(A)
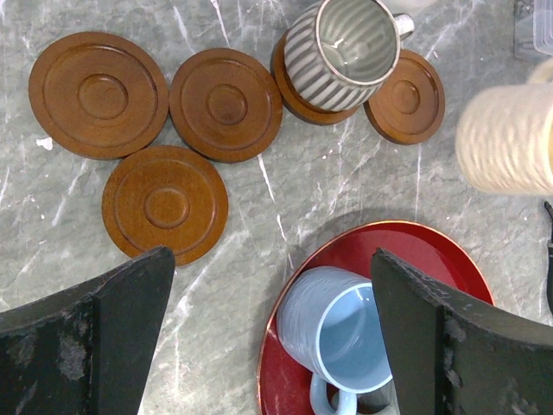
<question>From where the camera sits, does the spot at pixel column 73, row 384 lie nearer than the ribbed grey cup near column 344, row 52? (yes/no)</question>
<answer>Yes.</answer>
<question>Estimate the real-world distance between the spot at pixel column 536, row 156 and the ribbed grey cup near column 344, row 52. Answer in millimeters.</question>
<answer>About 202 mm.</answer>
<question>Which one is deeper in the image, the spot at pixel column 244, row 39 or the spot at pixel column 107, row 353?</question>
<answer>The spot at pixel column 244, row 39.</answer>
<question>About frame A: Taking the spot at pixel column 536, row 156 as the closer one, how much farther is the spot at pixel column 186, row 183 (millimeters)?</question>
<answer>About 72 mm.</answer>
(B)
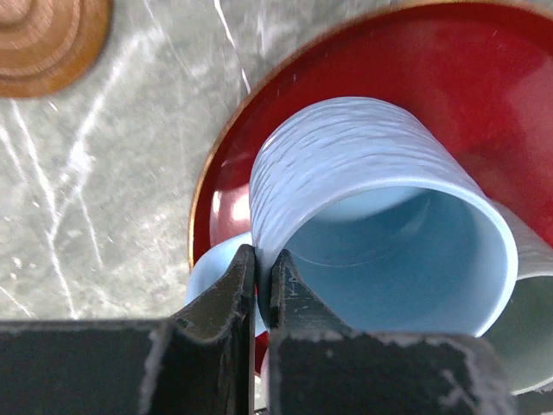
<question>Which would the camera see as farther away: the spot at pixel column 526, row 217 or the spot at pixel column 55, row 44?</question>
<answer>The spot at pixel column 526, row 217.</answer>
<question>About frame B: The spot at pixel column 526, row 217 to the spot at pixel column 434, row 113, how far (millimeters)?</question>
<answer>About 112 mm.</answer>
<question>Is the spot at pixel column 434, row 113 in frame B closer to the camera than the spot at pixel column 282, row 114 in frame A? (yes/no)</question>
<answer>Yes.</answer>
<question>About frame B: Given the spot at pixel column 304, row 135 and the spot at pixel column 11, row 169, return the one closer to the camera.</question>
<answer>The spot at pixel column 304, row 135.</answer>
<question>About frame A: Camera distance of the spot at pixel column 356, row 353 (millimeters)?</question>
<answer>About 349 mm.</answer>
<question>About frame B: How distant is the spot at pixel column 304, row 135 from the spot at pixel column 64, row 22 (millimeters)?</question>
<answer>About 144 mm.</answer>
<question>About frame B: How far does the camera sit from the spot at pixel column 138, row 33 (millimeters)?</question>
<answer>About 205 mm.</answer>
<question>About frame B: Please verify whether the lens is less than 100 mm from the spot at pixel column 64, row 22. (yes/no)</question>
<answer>No.</answer>
